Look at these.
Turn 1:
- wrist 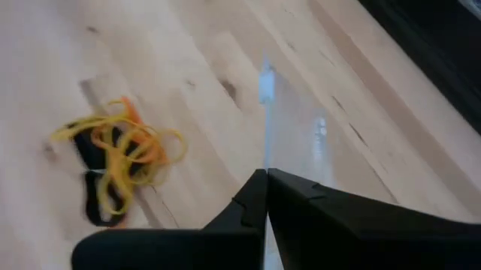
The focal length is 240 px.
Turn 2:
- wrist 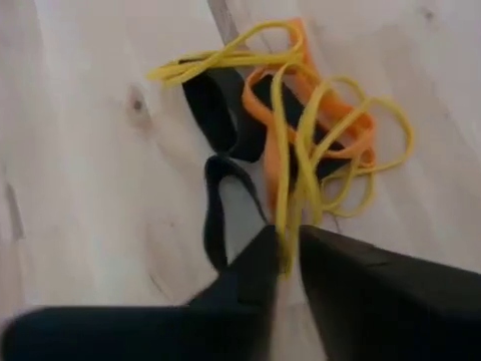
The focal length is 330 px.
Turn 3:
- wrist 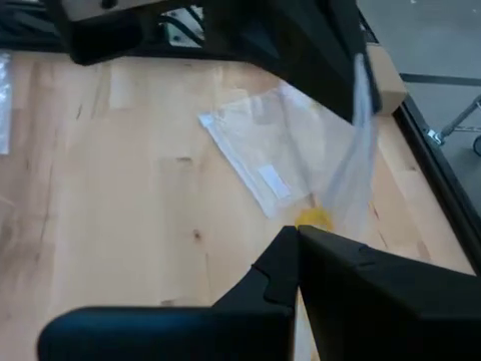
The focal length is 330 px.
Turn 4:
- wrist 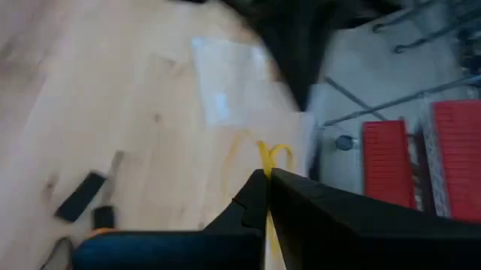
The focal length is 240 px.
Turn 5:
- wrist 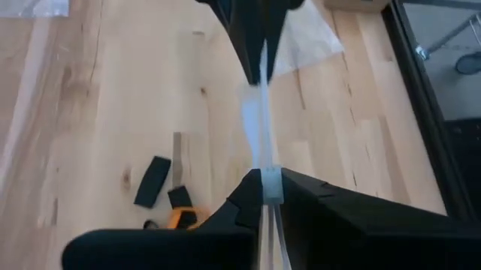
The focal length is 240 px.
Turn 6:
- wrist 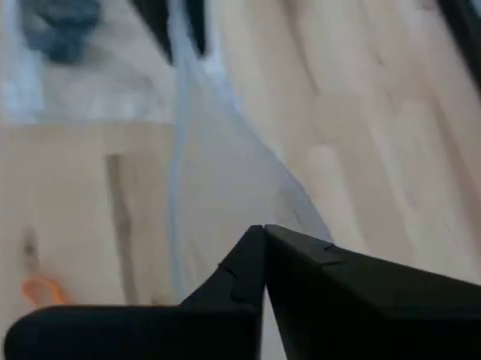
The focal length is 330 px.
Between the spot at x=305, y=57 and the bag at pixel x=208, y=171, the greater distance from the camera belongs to the spot at x=305, y=57.
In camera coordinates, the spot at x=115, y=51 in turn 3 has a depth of 14.6 centimetres.
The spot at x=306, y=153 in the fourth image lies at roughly 52.0 centimetres from the camera.
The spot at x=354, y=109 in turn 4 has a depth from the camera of 217.4 centimetres.
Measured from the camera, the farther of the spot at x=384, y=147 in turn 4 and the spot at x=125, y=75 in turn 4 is the spot at x=384, y=147 in turn 4.
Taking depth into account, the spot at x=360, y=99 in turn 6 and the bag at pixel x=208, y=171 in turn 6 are 15.6 centimetres apart.
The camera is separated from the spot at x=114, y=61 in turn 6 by 24.2 centimetres.
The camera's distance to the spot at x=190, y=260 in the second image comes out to 14.0 centimetres.
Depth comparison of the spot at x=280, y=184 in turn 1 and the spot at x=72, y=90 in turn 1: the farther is the spot at x=72, y=90 in turn 1.
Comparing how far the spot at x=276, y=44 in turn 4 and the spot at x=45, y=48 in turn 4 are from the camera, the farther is the spot at x=45, y=48 in turn 4.
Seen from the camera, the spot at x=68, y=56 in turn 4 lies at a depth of 29.1 centimetres.
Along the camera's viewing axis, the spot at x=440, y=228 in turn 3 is 39.3 centimetres out.
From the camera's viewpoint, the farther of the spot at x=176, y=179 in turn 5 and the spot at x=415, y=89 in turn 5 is the spot at x=415, y=89 in turn 5.
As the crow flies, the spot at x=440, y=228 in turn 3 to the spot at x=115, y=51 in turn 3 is 41.2 centimetres.
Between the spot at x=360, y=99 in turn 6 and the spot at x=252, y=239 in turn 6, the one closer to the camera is the spot at x=252, y=239 in turn 6.
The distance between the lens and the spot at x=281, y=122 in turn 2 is 12.3 centimetres.
